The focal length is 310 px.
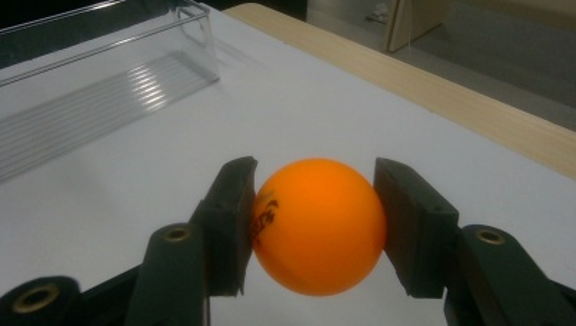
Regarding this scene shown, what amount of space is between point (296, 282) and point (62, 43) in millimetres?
345

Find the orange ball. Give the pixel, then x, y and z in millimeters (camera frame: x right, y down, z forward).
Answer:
(316, 225), at (7, 15, 74)

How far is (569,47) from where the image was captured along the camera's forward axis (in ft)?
5.66

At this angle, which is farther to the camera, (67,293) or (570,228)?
(570,228)

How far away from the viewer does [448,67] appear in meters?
1.61

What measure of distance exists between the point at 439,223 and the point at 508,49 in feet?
7.04

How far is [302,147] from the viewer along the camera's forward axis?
10.51 inches

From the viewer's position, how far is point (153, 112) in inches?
11.89

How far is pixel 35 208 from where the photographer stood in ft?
0.74

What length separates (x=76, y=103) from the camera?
26.1 centimetres

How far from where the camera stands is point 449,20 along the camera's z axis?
1.96 m

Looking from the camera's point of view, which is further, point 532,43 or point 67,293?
point 532,43

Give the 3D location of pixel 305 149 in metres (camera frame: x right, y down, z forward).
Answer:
(0.015, -0.012, 0.266)

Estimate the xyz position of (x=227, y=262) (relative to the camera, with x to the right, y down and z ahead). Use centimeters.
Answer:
(-1.4, 2.3, 7.2)

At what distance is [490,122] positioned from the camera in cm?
32.4

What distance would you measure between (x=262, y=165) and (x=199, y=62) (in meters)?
0.13

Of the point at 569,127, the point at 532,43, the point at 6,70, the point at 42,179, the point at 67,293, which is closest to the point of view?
the point at 67,293

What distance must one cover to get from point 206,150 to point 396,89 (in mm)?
234
